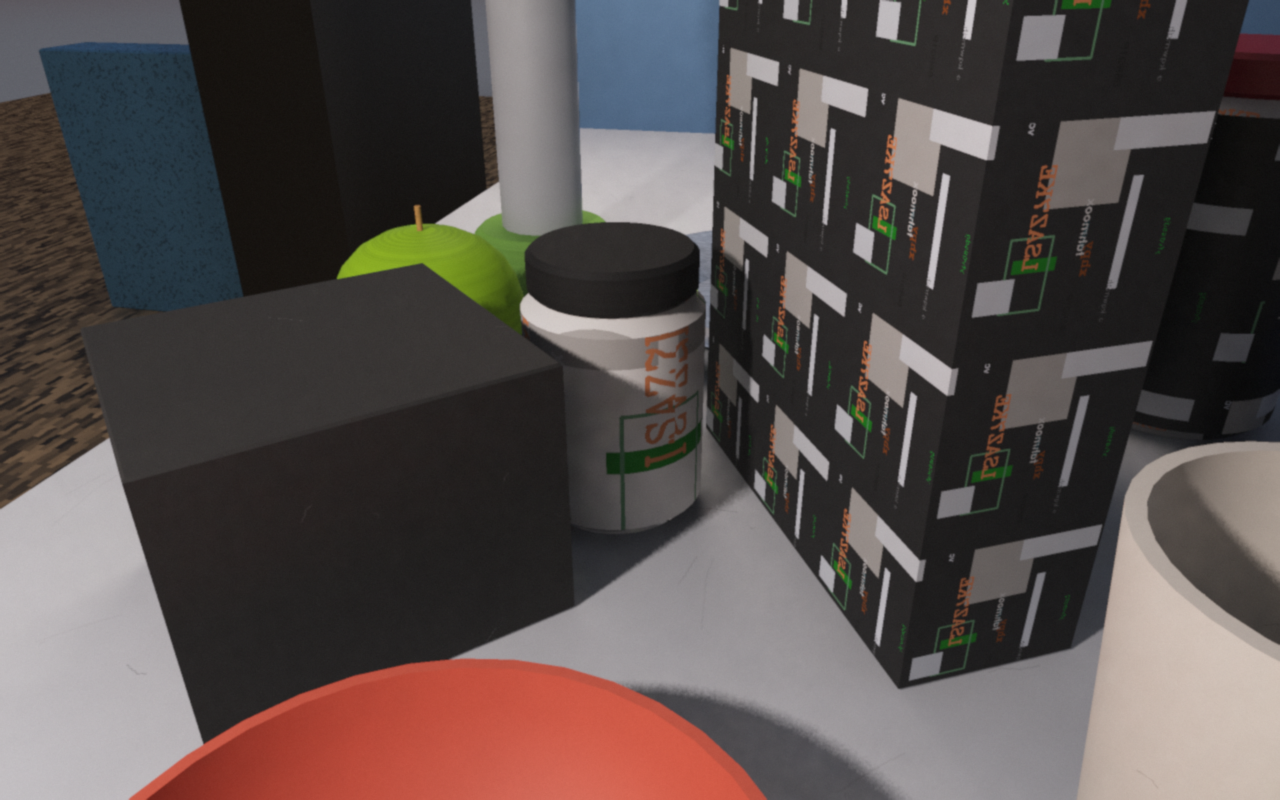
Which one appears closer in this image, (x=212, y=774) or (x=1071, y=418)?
(x=212, y=774)

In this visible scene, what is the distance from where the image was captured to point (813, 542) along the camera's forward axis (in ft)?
0.964

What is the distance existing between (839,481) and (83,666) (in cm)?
22.5

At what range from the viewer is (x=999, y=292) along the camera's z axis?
20.1cm

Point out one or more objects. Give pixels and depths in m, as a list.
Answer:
- box (336, 481): 0.222 m

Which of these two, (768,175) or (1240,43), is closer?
(768,175)

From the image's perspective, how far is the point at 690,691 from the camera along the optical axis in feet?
0.829

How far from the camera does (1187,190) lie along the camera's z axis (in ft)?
0.668

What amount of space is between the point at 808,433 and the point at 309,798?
0.171 meters

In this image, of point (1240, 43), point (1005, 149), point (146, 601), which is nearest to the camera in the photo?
point (1005, 149)

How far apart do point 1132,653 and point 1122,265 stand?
4.28 inches

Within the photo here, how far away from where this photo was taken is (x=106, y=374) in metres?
0.241

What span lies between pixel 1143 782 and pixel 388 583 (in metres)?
0.177

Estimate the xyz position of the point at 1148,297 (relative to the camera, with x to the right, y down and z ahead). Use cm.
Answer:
(11.9, -2.4, 21.4)

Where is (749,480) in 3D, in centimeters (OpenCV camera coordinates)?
(4.1, 3.0, 34.3)

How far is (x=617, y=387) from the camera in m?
0.286

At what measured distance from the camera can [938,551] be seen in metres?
0.232

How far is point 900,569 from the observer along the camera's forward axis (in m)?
0.242
